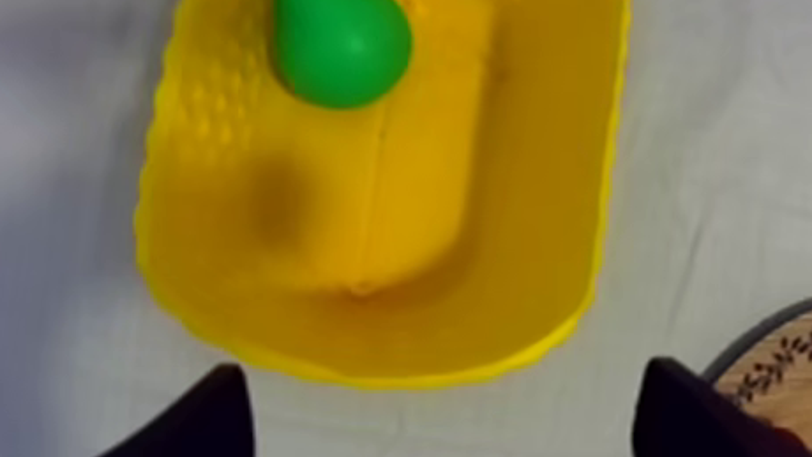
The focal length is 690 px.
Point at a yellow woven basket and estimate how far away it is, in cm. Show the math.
Pixel: (574, 260)
Edges: (147, 157), (613, 157)
Size in the image = 613 - 147 = 466 px
Real size ≈ 19.3 cm
Depth = focal length × real size / size in the image = 690 × 19.3 / 466 = 28.6 cm
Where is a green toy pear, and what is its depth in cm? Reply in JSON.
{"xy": [338, 41], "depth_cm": 31.4}
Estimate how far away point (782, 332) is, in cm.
39.1
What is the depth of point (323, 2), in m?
0.303
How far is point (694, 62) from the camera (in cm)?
39.8
